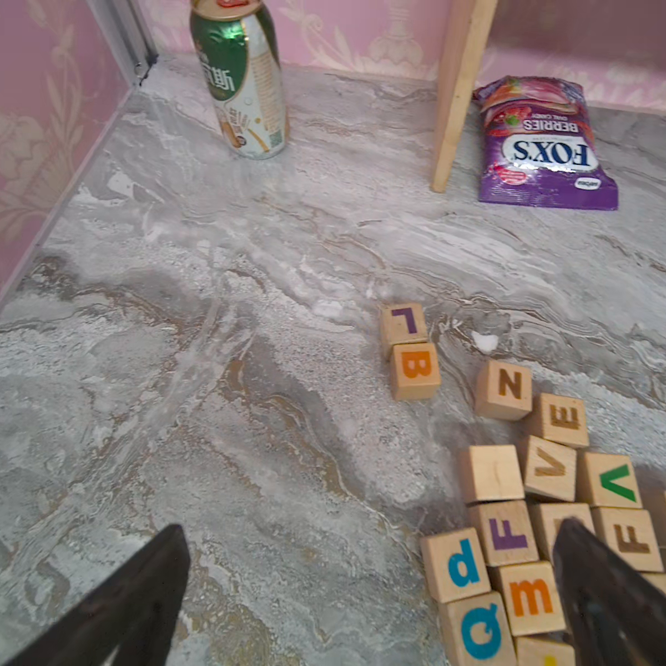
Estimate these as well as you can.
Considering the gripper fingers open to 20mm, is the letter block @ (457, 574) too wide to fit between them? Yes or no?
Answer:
yes
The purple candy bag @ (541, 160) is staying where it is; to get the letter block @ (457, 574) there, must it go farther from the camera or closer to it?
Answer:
farther
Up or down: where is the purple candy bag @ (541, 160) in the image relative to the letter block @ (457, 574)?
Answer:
up
